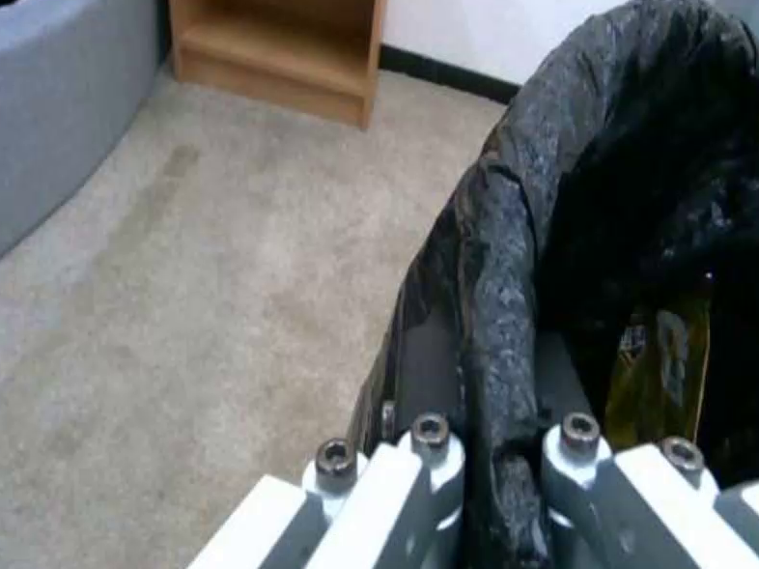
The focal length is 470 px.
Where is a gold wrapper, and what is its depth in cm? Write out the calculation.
Position in the image: (660, 360)
Edge pixels: (617, 355), (706, 367)
Apparent span = sqrt((706 - 617)^2 + (367 - 355)^2) = 90 px
True span ≈ 3.9 cm
Depth = focal length * true span / apparent span = 470 * 3.9 / 90 = 20.4 cm
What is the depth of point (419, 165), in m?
0.991
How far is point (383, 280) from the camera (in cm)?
73.2
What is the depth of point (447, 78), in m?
1.289
